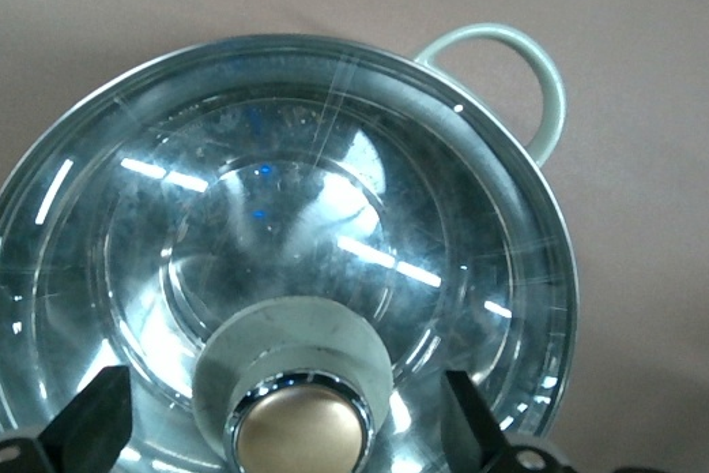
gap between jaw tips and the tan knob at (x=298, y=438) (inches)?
approx. 0.6 inches

